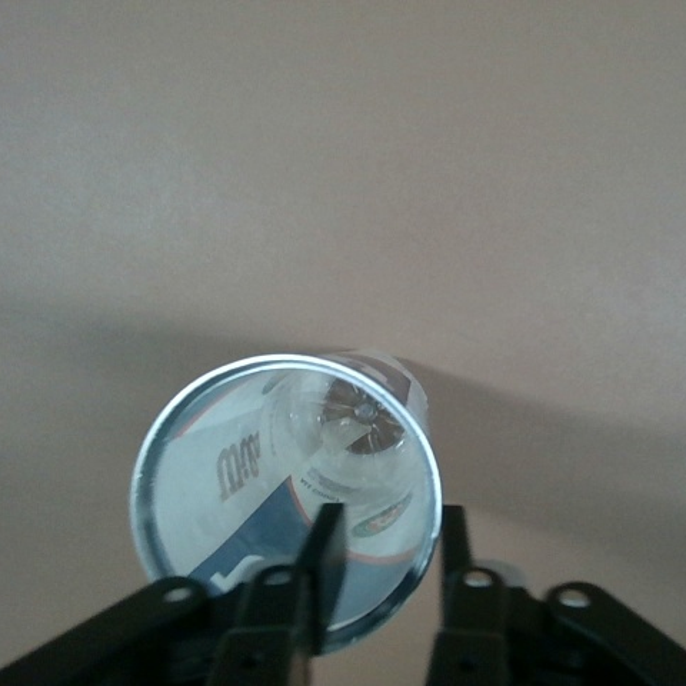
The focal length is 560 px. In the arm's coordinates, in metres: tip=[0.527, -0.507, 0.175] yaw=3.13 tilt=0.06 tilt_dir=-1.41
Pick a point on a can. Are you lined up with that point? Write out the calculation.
Can: at (273, 436)
Going straight down, the gripper lands at: (392, 553)
Error right in the image ≈ -0.058 m
Error up in the image ≈ 0.022 m
Image right, in the arm's axes = (cos(yaw), sin(yaw)) = (cos(3.13), sin(3.13)) = (-1.000, 0.012)
Image up, in the arm's axes = (-sin(yaw), cos(yaw)) = (-0.012, -1.000)
Move = error right × image right + error up × image up = -0.058 × (-1.000, 0.012) + 0.022 × (-0.012, -1.000) = (0.058, -0.023) m
Target = tip + move = (0.527, -0.507) + (0.058, -0.023) = (0.585, -0.530) m
Length of the move = √(0.058² + (-0.023)²) = 0.062 m
Lined up (within 0.02 m)? 0.062 ≥ 0.02, so no
